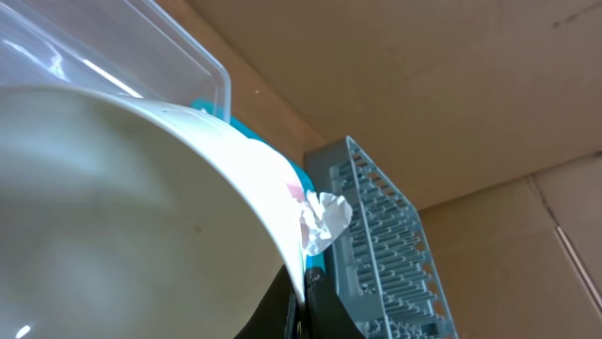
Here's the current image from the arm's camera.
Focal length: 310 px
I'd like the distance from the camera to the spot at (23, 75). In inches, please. The camera is 10.0 inches from the spot at (23, 75).
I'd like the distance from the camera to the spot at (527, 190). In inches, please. The camera is 42.7 inches from the spot at (527, 190).
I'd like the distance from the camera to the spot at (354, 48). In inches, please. The camera is 24.0 inches from the spot at (354, 48).
